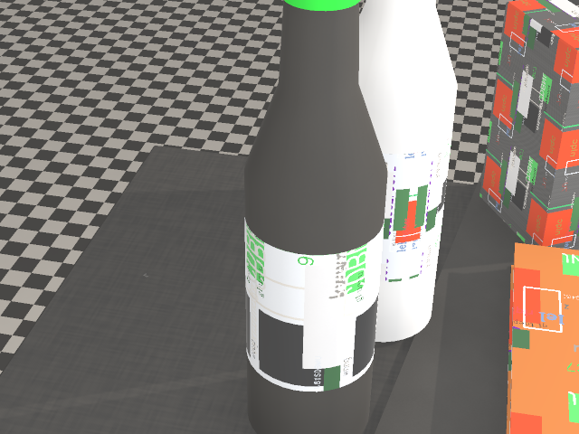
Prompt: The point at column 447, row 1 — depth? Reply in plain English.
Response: The range from the camera to the point at column 447, row 1 is 2846 millimetres.

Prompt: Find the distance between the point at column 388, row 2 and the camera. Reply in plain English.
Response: The camera sees the point at column 388, row 2 at a depth of 456 millimetres.

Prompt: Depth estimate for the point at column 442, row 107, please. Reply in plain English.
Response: The depth of the point at column 442, row 107 is 476 millimetres.

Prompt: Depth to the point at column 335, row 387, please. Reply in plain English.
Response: The point at column 335, row 387 sits 459 millimetres from the camera.

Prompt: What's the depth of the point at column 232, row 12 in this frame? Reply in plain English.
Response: In this image, the depth of the point at column 232, row 12 is roughly 2761 millimetres.

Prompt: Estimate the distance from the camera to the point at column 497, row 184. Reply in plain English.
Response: In this image, the depth of the point at column 497, row 184 is roughly 640 millimetres.

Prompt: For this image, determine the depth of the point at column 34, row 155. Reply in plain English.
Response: From where the picture was taken, the point at column 34, row 155 is about 2108 millimetres away.

